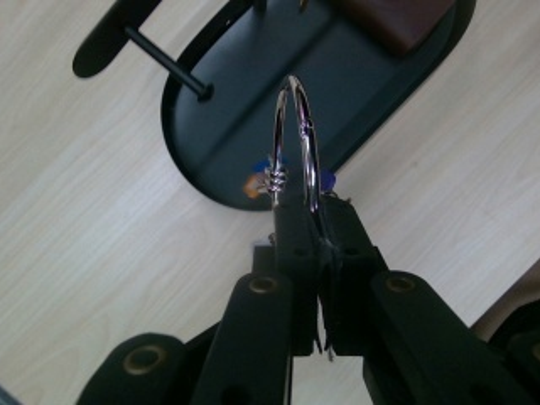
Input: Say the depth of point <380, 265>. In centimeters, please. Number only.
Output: 8
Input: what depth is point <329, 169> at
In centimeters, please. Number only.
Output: 32
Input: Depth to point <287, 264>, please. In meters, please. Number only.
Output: 0.08
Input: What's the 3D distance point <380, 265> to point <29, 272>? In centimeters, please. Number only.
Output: 34
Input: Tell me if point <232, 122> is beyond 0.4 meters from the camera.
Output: no
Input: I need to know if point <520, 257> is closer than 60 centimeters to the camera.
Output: yes
